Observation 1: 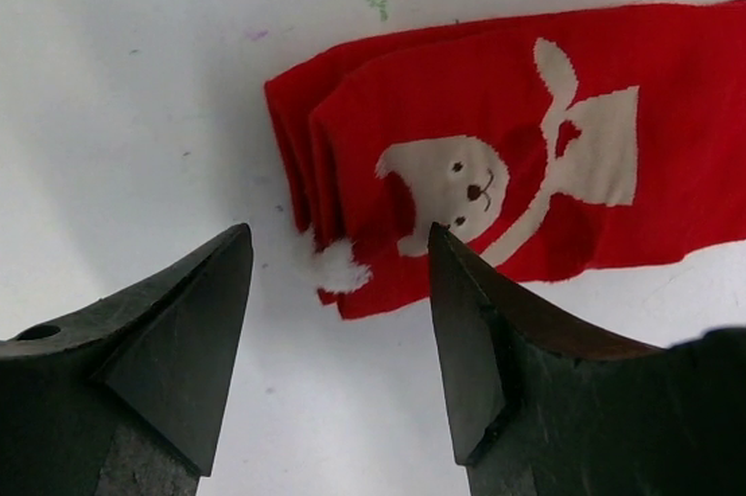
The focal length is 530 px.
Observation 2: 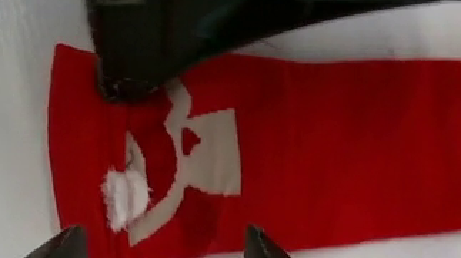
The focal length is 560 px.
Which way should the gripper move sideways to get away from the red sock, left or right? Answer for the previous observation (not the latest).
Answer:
Left.
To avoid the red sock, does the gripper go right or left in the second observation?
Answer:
Left.
